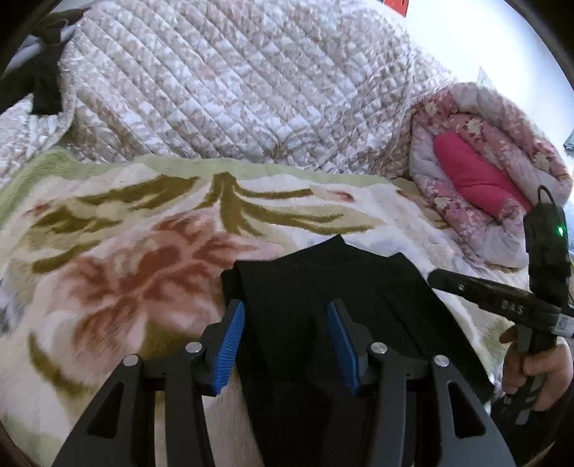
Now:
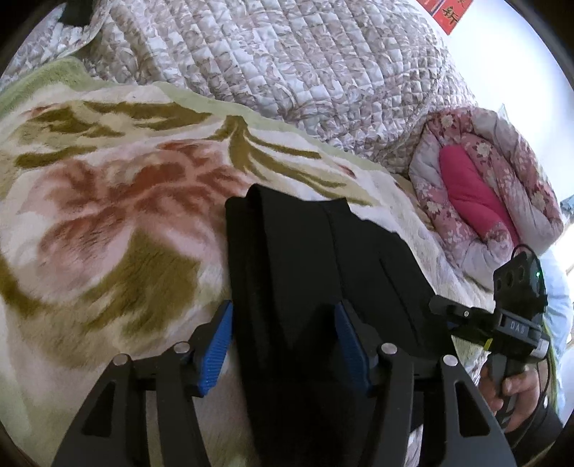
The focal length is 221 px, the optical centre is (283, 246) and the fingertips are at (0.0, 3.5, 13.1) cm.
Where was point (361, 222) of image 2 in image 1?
[350, 262]
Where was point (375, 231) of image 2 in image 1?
[370, 263]
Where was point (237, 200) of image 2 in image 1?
[228, 274]
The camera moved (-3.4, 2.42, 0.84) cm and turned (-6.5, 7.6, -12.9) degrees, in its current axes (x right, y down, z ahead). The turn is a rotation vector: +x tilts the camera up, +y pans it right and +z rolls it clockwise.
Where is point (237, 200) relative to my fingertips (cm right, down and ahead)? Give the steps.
Match in image 1: (228, 274)
Lens distortion: small
With the camera's turn undone = (228, 274) rotated by (6.5, -7.6, 12.9) degrees = (194, 233)
Shift in x = 194 - 237 = -43 px
Pixels from centre = 194 - 283 = -89 px
Depth = (focal length * move right - pixels from centre * move ahead) / shift = (221 * (-3.4) - (-89) * 0.84) / (-43) = (-751.4 - (-74.76)) / (-43) = -676.64 / (-43) = 15.7 cm
Right of the camera: about -3.4 cm
Down from the camera: about -3.4 cm
From the fingertips = (right, down, depth) - fingertips = (-3.4, -3.4, 15.7) - (0.0, 3.5, 13.1) = (-3.4, -6.9, 2.6) cm
Between the fingers? no
